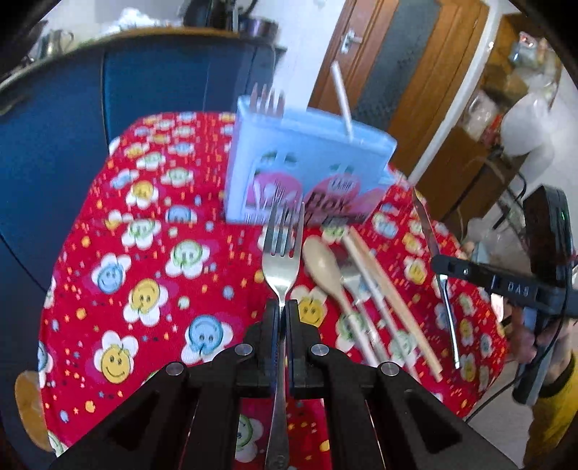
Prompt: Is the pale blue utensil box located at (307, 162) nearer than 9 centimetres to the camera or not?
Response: no

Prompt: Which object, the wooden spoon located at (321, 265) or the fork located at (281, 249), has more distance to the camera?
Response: the wooden spoon

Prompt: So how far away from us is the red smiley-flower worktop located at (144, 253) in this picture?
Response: 17.0 centimetres

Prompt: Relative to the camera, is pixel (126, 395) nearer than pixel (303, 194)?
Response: yes

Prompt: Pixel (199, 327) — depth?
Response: 14.7 centimetres

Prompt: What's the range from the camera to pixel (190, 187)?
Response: 24.1 centimetres

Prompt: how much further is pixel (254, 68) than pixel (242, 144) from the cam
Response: 74.4 centimetres

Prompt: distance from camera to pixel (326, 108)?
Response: 125.3 centimetres

